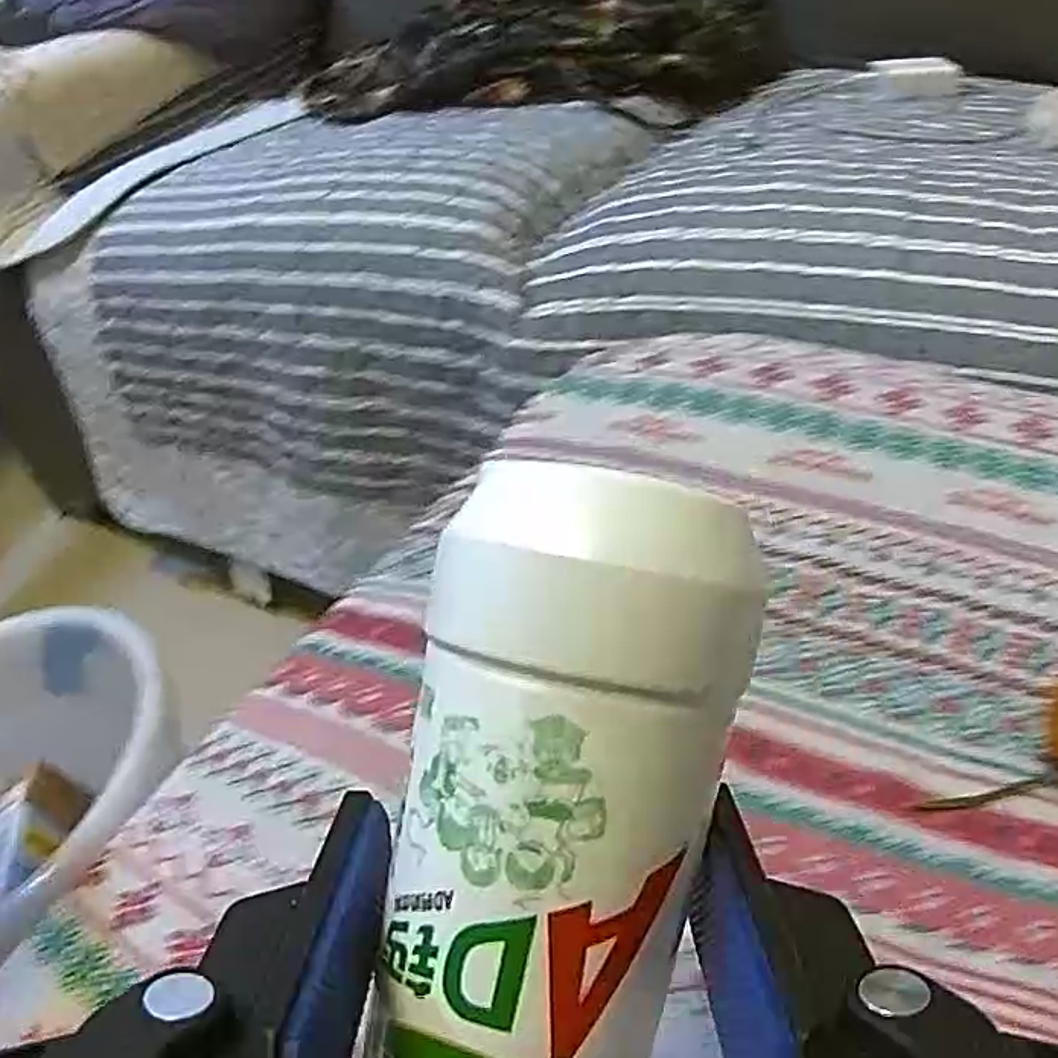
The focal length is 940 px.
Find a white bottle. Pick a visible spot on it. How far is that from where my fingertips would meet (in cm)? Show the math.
Where the fingertips would meet: pixel (542, 848), depth ≈ 12.9 cm
White bottle: pixel (594, 602), depth ≈ 9.7 cm
Forward = object depth − fingertip depth = 9.7 − 12.9 = -3.2 cm
Right of the fingertips ≈ 0.5 cm
Down from the fingertips ≈ -3.5 cm
Total distance = √(forward² + right² + down²) = √((-3.2)² + 0.5² + (-3.5)²) = 4.8 cm
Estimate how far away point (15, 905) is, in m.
0.25
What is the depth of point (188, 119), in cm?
87.5
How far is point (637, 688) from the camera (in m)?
0.10
